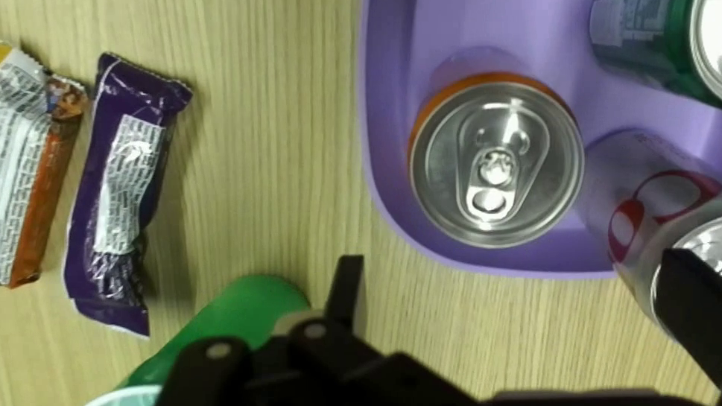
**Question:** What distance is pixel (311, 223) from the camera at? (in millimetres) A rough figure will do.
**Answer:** Around 301 millimetres.

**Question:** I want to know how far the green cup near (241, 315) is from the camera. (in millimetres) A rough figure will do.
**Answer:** Around 272 millimetres.

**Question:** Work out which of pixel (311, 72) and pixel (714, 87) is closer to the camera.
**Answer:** Pixel (714, 87).

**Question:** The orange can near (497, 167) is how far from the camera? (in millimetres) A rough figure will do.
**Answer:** Around 179 millimetres.

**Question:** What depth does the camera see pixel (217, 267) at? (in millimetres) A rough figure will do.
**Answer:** Around 318 millimetres.

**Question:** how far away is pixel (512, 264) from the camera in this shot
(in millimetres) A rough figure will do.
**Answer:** Around 261 millimetres.

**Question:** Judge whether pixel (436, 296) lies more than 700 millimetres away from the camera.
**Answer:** No.

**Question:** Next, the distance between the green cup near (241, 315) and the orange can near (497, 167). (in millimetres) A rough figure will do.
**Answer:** Around 155 millimetres.

